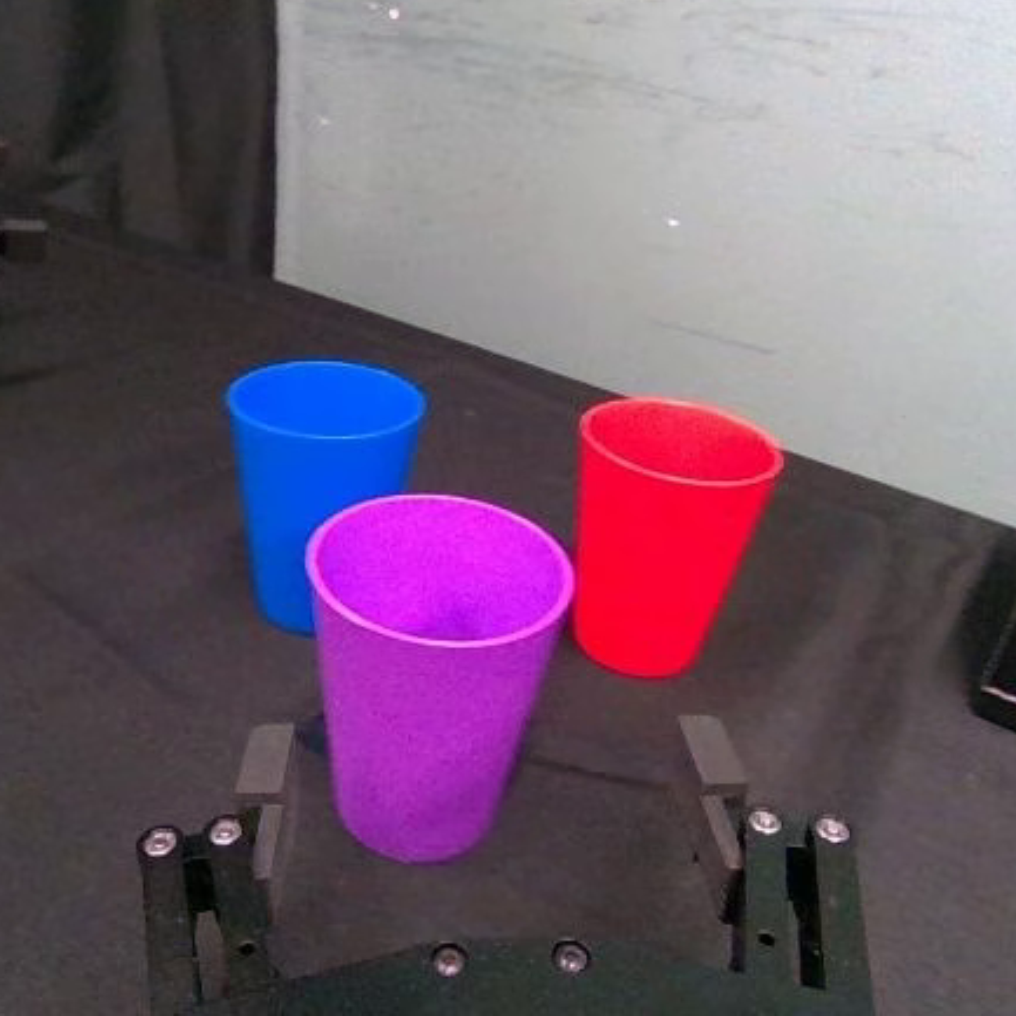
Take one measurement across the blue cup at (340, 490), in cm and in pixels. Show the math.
True span ≈ 5.3 cm
Edge pixels: (244, 505), (404, 481)
Apparent span = √((404 − 244)² + (505 − 481)²) = 162 px
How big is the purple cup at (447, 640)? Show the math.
True span ≈ 9.4 cm
Edge pixels: (430, 496), (473, 845)
Apparent span = √((473 − 430)² + (845 − 496)²) = 352 px
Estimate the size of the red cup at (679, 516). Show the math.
True span ≈ 9.4 cm
Edge pixels: (675, 671), (682, 401)
Apparent span = √((682 − 675)² + (671 − 401)²) = 270 px
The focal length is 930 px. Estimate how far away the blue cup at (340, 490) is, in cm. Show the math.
Depth = focal length × true span ÷ apparent span = 930 × 5.3 ÷ 162 = 30.4 cm
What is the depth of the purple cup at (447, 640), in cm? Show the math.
Depth = focal length × true span ÷ apparent span = 930 × 9.4 ÷ 352 = 24.8 cm
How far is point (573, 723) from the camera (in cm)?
29.5
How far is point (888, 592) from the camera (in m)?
0.381
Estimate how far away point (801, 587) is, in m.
0.377
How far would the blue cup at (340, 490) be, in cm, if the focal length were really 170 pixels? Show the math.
Depth = focal length × true span ÷ apparent span = 170 × 5.3 ÷ 162 = 5.6 cm
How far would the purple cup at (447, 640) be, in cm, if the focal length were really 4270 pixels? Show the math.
Depth = focal length × true span ÷ apparent span = 4270 × 9.4 ÷ 352 = 114.0 cm
